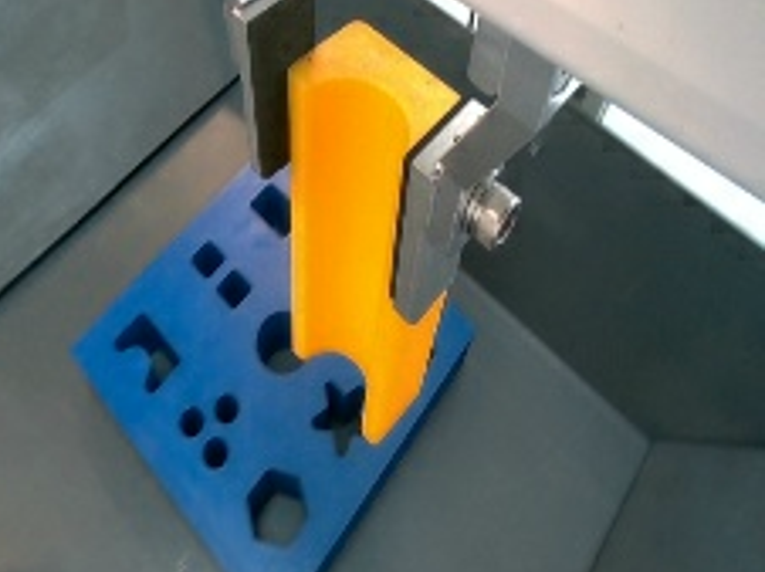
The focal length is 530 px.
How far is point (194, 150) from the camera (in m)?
0.56
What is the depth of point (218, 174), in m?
0.54
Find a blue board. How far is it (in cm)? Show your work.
Location: (265, 455)
Opposite edges: (132, 287), (378, 483)
Span in the image = √((378 - 132)² + (483 - 287)²) = 315 px
Actual span ≈ 23.1 cm
Distance from the camera = focal length × actual span / span in the image = 530 × 23.1 / 315 = 38.9 cm
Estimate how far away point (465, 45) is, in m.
0.41
